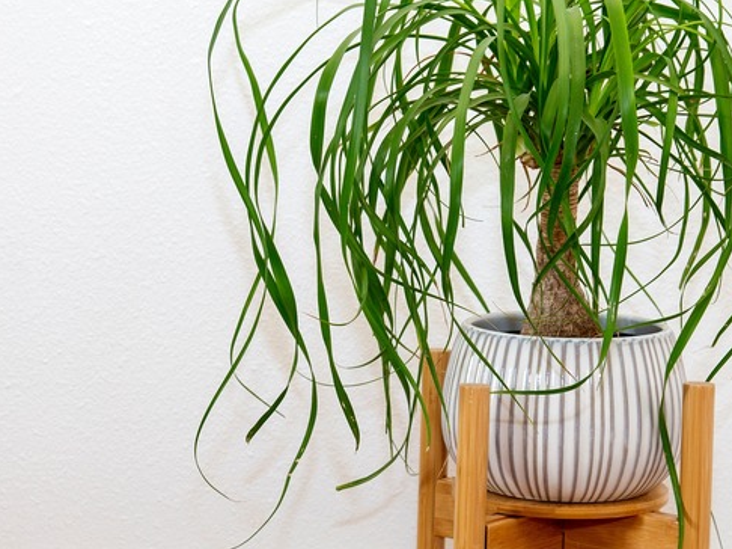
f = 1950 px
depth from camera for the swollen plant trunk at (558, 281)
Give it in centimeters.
175.1 cm.
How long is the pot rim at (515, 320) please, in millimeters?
192 mm.
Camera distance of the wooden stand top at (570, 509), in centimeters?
170.2 cm.
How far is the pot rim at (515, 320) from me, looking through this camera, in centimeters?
182.3 cm.
